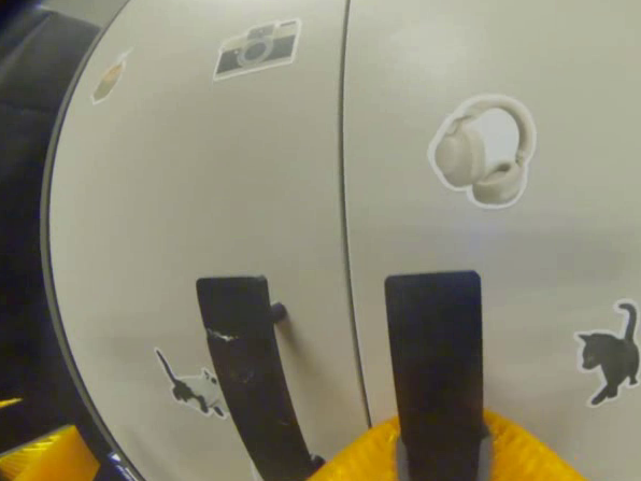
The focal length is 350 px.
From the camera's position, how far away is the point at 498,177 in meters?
0.123

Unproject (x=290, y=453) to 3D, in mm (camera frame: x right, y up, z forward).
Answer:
(-19, -91, 111)

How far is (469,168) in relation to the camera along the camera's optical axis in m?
0.126

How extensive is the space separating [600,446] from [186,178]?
27.3 centimetres

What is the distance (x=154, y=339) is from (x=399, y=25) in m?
0.233

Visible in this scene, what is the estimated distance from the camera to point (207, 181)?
169mm

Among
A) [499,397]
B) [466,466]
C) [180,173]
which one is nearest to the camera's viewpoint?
[466,466]

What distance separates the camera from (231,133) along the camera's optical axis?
0.164 metres

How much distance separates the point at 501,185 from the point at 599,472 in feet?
0.626

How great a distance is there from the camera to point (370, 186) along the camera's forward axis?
0.140 m

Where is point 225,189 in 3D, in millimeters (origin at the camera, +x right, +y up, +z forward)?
(-48, 28, 165)

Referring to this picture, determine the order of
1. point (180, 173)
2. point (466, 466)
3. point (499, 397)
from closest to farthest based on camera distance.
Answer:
point (466, 466), point (499, 397), point (180, 173)

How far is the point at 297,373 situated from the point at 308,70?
6.45 inches

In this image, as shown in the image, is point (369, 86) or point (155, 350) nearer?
point (369, 86)

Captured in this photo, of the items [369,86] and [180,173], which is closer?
[369,86]

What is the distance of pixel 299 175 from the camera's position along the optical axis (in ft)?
0.496

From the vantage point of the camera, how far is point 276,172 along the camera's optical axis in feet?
0.509

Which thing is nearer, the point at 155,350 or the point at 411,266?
the point at 411,266

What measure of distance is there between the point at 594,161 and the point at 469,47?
83 millimetres

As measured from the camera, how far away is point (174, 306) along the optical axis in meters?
0.179

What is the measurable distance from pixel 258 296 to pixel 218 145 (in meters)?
0.099

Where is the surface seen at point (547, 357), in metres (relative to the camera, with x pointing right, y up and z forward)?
(0.095, -0.058, 0.116)

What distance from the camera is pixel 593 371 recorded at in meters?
0.108
